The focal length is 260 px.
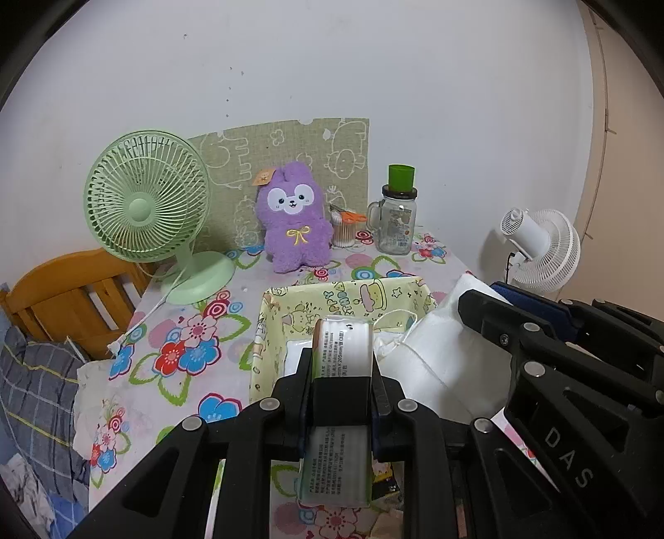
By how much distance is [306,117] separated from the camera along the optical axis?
438mm

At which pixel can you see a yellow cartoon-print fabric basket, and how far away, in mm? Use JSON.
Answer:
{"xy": [291, 315], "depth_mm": 313}

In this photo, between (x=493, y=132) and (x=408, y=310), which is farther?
(x=493, y=132)

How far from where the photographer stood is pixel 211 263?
490mm

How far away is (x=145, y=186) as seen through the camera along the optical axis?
252 millimetres

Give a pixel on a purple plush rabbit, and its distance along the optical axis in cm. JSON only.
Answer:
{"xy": [295, 224], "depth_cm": 45.5}

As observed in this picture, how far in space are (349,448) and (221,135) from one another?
557mm

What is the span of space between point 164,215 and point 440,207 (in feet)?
2.139

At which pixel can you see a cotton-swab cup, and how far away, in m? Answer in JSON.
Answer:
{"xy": [345, 232], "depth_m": 0.539}

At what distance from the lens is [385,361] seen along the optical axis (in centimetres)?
13.3

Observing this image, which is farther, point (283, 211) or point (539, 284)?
point (539, 284)

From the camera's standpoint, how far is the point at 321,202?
48.2 centimetres

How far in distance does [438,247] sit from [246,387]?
0.492 meters

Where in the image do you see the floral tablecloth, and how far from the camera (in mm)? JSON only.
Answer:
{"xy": [187, 353], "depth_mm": 334}

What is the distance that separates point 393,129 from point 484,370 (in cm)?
56.2

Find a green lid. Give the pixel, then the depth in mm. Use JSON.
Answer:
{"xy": [401, 179], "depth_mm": 439}

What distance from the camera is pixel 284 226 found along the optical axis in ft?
1.492

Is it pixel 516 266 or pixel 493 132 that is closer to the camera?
pixel 493 132

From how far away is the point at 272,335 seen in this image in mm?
269

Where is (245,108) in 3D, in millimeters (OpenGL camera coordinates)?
(-180, 364, -395)

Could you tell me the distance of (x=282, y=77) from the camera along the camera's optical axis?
37.1cm

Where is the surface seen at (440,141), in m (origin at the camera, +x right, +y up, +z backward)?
(0.265, 0.373, -0.523)

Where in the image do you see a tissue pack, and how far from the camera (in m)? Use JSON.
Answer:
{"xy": [341, 353], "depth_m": 0.090}
